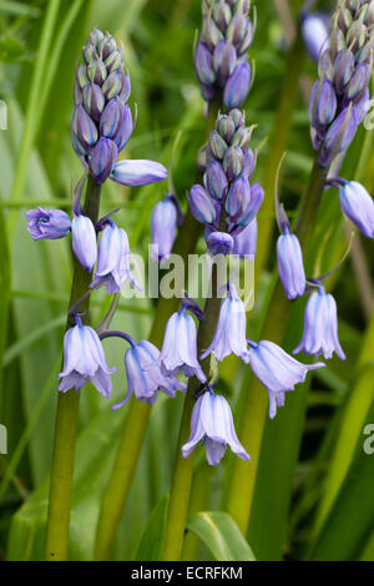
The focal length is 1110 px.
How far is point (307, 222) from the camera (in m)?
0.310
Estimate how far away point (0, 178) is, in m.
0.478
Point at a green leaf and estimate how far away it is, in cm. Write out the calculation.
Position in the image: (221, 536)
Edges: (192, 515), (253, 560)
Size in pixels = sqrt((253 - 192)^2 + (560 - 515)^2) = 76 px
Real size: about 2.3 cm
Distance from the camera = focal length * real size / size in pixels = 1110 * 2.3 / 76 = 33.6 cm
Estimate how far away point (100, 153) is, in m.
0.274
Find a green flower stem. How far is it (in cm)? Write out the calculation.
Position in the image: (140, 409)
Edges: (99, 559), (218, 106)
Size in pixels = sqrt((218 - 99)^2 + (559 - 106)^2) = 468 px
Real size: about 15.0 cm
Distance from the camera = focal length * real size / size in pixels = 1110 * 15.0 / 468 = 35.6 cm
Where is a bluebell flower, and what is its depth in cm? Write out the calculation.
Position in the image: (230, 329)
Edges: (222, 359), (234, 287)
Size in pixels = sqrt((234 - 222)^2 + (359 - 287)^2) = 73 px
Real size: about 1.8 cm
Distance from the camera = focal length * real size / size in pixels = 1110 * 1.8 / 73 = 27.4 cm
